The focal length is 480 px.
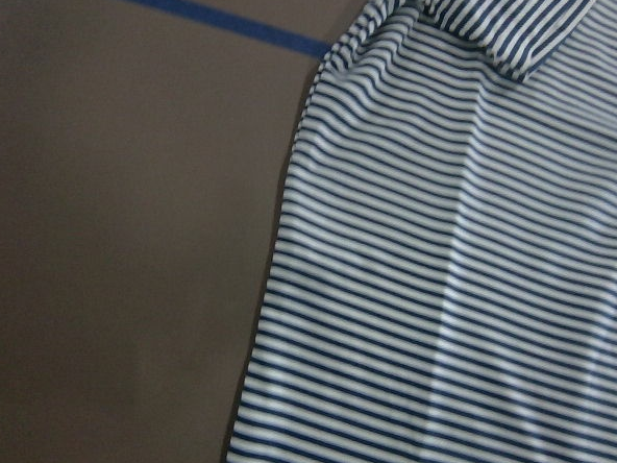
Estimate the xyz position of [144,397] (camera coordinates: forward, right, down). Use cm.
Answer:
(20.0, -6.7, 6.8)

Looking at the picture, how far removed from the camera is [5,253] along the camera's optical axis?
202 millimetres

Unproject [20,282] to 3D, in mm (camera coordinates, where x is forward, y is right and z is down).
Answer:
(201, -118, 21)

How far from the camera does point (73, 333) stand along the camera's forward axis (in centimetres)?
20.0

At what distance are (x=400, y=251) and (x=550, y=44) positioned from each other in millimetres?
152

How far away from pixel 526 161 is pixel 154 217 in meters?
0.196

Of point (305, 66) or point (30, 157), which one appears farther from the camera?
point (305, 66)

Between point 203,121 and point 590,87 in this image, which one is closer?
point 203,121

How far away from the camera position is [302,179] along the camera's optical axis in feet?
0.755

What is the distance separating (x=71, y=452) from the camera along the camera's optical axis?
0.630 ft

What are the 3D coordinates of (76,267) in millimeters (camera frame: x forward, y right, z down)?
(206, -97, 15)

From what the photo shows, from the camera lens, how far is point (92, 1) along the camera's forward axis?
8.96 inches

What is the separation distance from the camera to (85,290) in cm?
20.4

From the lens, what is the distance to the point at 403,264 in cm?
23.7

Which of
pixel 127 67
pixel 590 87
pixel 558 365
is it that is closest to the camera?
pixel 127 67

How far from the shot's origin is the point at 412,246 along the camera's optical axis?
23.9 cm

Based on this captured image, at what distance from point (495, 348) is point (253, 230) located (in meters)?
0.134

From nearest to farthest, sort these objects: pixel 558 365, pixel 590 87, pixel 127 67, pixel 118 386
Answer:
pixel 118 386
pixel 127 67
pixel 558 365
pixel 590 87

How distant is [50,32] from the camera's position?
0.221 metres

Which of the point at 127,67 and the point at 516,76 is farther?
the point at 516,76

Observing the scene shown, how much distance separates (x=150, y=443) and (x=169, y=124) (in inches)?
5.43

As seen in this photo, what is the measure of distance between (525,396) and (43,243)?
236 millimetres

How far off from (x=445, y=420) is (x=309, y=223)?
11.4 centimetres
